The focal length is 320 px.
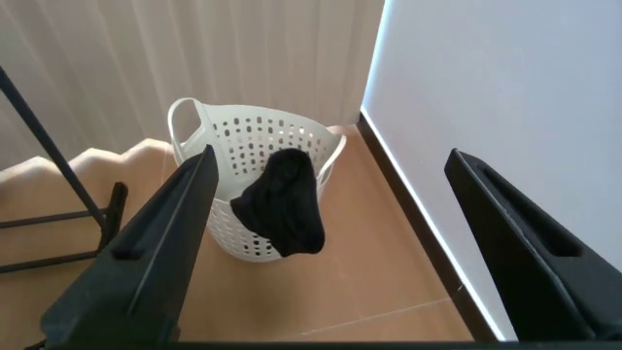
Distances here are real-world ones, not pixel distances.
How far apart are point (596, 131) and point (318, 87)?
2.872 feet

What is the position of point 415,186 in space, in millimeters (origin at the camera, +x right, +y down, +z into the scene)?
(349, 39, 1028)

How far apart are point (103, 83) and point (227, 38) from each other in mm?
430

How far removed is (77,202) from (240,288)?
650 mm

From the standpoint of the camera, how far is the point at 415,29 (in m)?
0.923

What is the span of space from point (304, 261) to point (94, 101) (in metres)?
0.859

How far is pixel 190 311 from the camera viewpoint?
84.3 centimetres

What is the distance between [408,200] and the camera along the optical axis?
107.0 cm

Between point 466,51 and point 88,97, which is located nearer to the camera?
point 466,51

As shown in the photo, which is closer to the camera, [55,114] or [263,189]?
[263,189]

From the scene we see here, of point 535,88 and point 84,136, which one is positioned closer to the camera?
point 535,88

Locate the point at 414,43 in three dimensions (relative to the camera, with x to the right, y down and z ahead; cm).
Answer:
(31.7, -38.9, 93.7)

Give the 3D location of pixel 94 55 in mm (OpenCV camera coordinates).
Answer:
(-649, -360, 955)

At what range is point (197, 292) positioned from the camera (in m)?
0.881

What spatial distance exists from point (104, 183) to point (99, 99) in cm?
29.2

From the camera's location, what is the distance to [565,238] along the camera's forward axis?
4.78 inches

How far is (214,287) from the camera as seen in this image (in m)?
0.891

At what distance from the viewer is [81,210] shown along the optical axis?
103.7 centimetres

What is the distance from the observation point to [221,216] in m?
0.739

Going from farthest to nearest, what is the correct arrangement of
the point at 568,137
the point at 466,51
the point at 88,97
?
the point at 88,97 → the point at 466,51 → the point at 568,137

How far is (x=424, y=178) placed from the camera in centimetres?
97.9

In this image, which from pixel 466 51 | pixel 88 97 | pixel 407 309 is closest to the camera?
pixel 466 51

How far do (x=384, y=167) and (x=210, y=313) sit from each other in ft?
2.539
